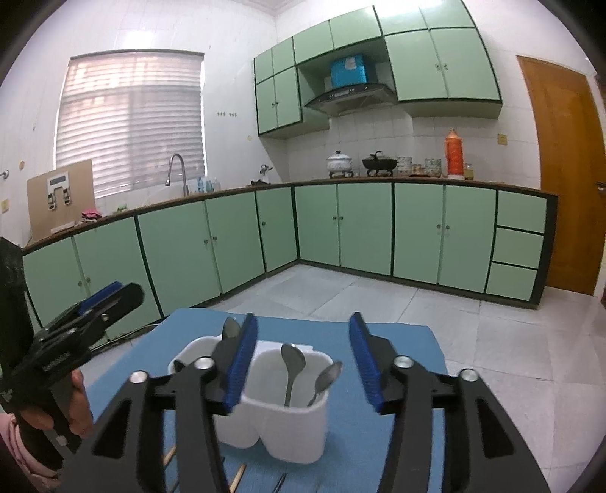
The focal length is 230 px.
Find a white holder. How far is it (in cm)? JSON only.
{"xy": [280, 429], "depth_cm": 15.3}
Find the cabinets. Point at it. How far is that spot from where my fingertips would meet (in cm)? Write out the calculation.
Where the fingertips would meet: at (304, 323), depth ≈ 12.9 cm
Cabinets: at (364, 228), depth ≈ 172.5 cm
Forward = object depth − fingertip depth = 172.5 − 12.9 = 159.6 cm
Right of the fingertips ≈ 46.4 cm
Down from the fingertips ≈ -27.0 cm
Total distance = √(forward² + right² + down²) = √(159.6² + 46.4² + (-27.0)²) = 168.4 cm
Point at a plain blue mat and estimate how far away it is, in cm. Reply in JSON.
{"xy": [398, 334], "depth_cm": 38.7}
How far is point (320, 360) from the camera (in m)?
0.197
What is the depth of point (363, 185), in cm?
161.4
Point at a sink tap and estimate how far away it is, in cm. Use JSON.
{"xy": [184, 174], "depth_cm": 163.7}
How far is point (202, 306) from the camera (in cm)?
155.9
